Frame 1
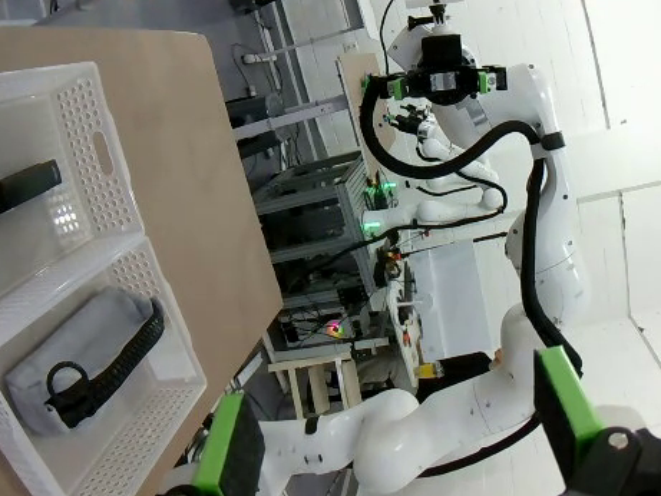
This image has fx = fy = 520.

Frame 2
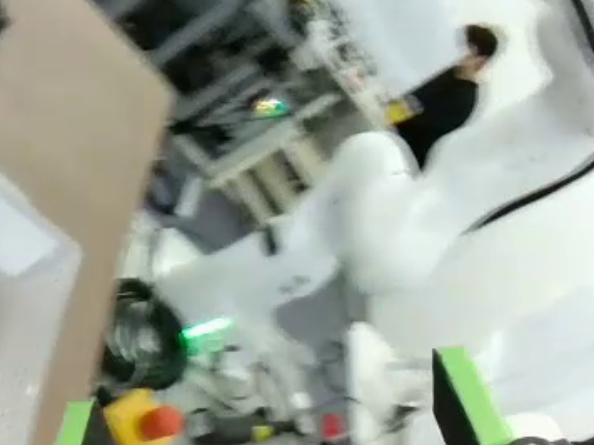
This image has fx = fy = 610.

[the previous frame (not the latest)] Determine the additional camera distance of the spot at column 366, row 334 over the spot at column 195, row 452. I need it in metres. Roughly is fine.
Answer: Approximately 2.2 m
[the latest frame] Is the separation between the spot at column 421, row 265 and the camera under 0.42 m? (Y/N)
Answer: N
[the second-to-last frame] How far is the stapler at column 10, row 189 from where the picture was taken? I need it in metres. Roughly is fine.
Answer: Approximately 0.4 m
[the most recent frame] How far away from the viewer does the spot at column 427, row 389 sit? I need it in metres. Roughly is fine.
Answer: Approximately 1.1 m
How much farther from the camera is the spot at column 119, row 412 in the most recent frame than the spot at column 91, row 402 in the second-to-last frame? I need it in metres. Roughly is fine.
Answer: 0.2 m
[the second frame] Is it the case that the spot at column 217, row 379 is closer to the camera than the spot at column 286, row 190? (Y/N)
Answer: Y
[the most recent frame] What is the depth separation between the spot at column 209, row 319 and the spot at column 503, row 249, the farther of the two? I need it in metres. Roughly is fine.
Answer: Approximately 2.1 m
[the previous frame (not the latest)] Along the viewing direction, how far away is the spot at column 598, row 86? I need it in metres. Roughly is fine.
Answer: Approximately 3.5 m
